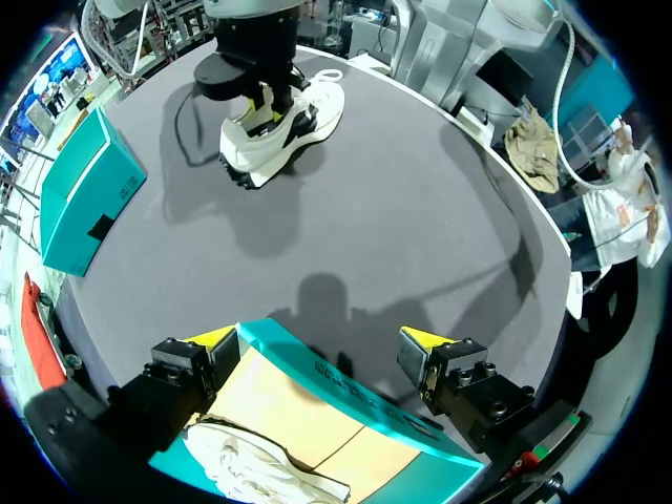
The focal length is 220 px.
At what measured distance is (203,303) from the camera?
0.969 feet

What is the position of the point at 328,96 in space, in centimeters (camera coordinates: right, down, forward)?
(-0.2, -29.0, 34.3)

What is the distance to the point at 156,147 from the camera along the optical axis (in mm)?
363

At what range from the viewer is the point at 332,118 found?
0.362 m

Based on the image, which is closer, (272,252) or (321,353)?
(321,353)

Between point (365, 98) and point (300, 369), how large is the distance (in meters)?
0.550

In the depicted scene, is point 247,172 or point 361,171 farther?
point 361,171

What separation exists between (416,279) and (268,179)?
0.960 ft

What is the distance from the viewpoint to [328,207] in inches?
13.81

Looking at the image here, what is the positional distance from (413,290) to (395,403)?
0.187 metres

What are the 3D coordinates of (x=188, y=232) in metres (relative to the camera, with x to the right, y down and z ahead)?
(-0.237, -0.032, 0.321)

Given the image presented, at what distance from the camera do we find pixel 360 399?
200 millimetres

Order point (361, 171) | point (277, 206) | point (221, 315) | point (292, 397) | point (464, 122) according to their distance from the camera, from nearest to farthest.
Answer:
point (292, 397) < point (221, 315) < point (277, 206) < point (361, 171) < point (464, 122)

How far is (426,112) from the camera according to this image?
44.5 cm

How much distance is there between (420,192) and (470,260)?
6.21 inches

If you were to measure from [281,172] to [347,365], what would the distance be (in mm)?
327

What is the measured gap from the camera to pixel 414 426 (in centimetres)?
19.8

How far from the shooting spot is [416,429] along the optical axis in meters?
0.188

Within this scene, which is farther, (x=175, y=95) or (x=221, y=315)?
(x=175, y=95)

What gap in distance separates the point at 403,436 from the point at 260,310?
0.246 meters

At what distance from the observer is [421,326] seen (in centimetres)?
31.3

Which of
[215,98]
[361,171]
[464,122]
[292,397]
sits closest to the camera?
[215,98]

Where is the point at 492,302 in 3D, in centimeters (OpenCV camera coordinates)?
(31.3, 9.8, 33.1)
